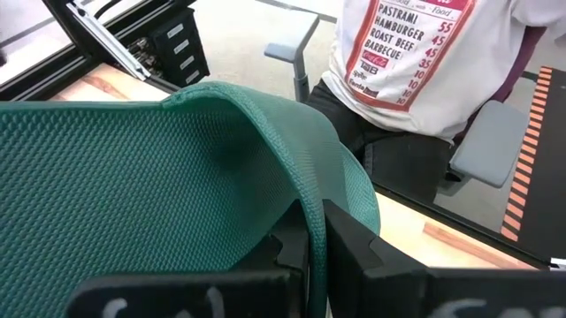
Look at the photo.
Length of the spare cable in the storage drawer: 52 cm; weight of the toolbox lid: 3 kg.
For the log: distance between the spot at pixel (x=172, y=224) and the white printed shirt at (x=416, y=62)? Use a full sentence.
distance from the spot at pixel (x=172, y=224) to the white printed shirt at (x=416, y=62) is roughly 64.8 cm
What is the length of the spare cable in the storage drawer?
52 cm
Could you work out the distance between the spot at pixel (x=92, y=52) and the spot at pixel (x=153, y=79)? Use a full sentence.
Measured point to point, the spot at pixel (x=92, y=52) and the spot at pixel (x=153, y=79) are 14.6 cm apart.
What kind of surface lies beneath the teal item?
A light wooden tabletop
Compute the norm of the vector from the spot at pixel (x=167, y=42) to the spot at pixel (x=344, y=49). Use a full sentence.
The real-world distance between the spot at pixel (x=167, y=42) and the spot at pixel (x=344, y=49) is approximately 43.1 cm.
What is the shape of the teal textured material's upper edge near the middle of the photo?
It is curved, bending over and downward.
The white printed shirt at (x=416, y=62) — depth? Use a full sentence.
The camera is separated from the white printed shirt at (x=416, y=62) by 62.1 cm.
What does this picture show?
A robot gripper's dark fingers are at a large curved piece of teal textured material, with a seated person in a printed shirt behind it.
